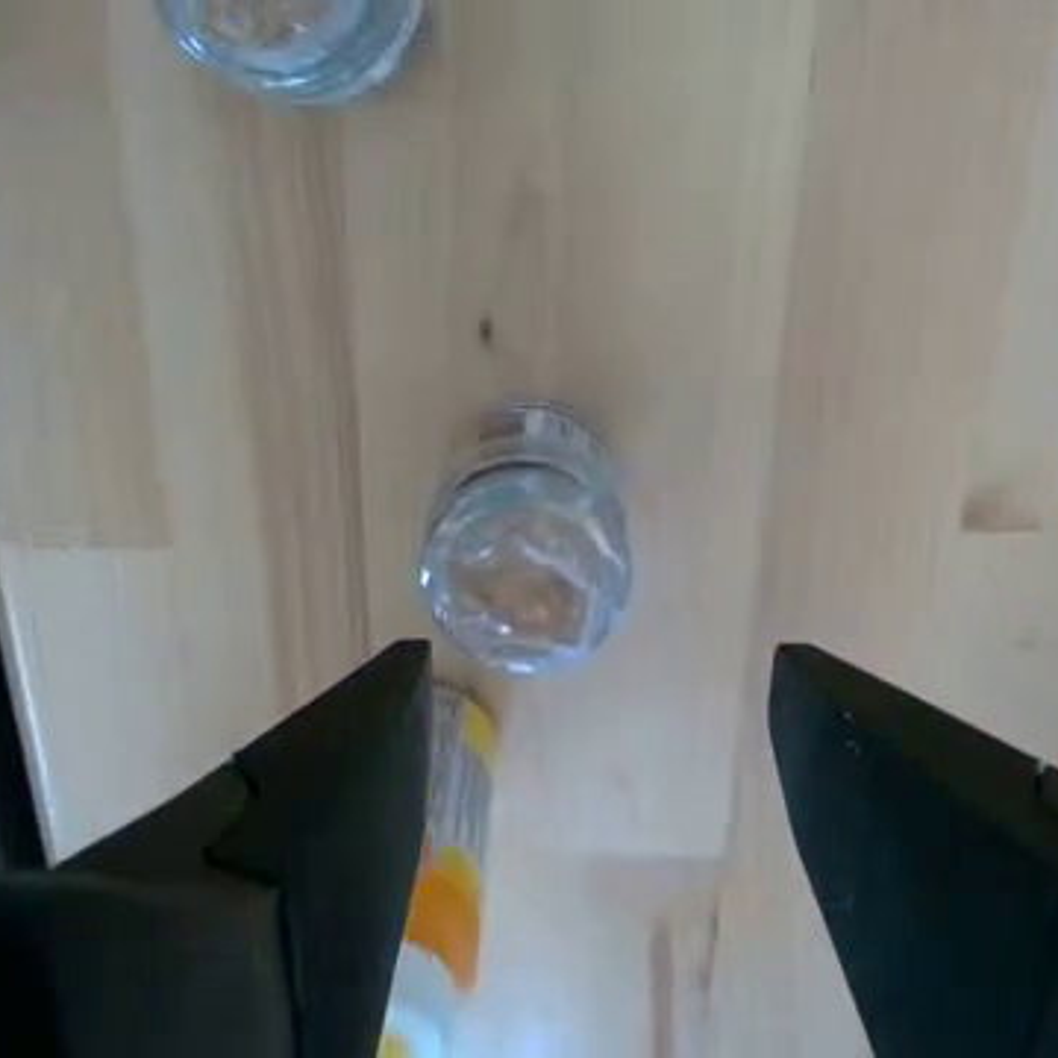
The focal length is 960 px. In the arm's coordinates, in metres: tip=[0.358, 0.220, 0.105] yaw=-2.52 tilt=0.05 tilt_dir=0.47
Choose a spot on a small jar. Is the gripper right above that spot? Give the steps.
Small jar: pixel (524, 565)
Spot straight below the gripper: (596, 471)
Offset right in the image ≈ -0.013 m
Offset up in the image ≈ -0.010 m
Image right, in the arm's axes = (cos(yaw), sin(yaw)) = (cos(-2.52), sin(-2.52)) = (-0.813, -0.582)
Image up, in the arm's axes = (-sin(yaw), cos(yaw)) = (0.582, -0.813)
Move = offset right × image right + offset up × image up = -0.013 × (-0.813, -0.582) + (-0.010) × (0.582, -0.813) = (0.005, 0.016) m
Target = tip + move = (0.358, 0.220) + (0.005, 0.016) = (0.363, 0.236) m
Distance to move = √(0.005² + 0.016²) = 0.017 m
Lined up (within 0.02 m)? 0.017 < 0.02, so yes
